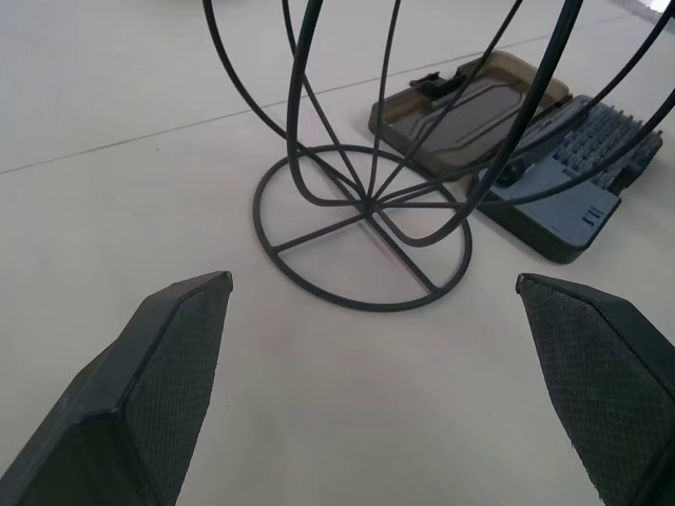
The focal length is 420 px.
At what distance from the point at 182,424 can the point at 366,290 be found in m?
0.150

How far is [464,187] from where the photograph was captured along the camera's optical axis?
284 mm

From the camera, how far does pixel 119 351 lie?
6.4 cm

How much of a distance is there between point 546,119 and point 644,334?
1.030ft

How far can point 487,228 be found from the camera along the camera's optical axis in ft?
0.861

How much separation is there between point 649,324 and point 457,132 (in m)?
0.269

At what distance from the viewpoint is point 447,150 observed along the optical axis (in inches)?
11.70

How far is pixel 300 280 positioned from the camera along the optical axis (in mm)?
211

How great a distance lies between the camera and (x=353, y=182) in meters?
0.268

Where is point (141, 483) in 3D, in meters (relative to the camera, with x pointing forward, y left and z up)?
(0.061, 0.029, -0.034)

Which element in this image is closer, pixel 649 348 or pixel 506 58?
pixel 649 348

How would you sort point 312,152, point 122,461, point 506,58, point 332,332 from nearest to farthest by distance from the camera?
point 122,461
point 332,332
point 312,152
point 506,58

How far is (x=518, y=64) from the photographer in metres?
0.408

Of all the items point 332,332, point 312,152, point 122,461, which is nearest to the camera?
point 122,461

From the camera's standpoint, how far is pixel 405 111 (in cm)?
32.0

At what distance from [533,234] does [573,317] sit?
0.189 m

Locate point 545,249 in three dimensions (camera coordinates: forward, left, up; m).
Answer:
(0.251, -0.126, 0.003)

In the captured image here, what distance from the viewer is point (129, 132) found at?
267mm

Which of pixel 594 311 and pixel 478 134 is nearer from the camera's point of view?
pixel 594 311

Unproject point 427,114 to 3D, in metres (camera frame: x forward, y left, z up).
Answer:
(0.324, -0.070, 0.110)

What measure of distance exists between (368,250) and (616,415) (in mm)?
172

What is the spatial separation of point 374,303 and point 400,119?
163 millimetres

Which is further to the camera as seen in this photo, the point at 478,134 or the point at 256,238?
the point at 478,134
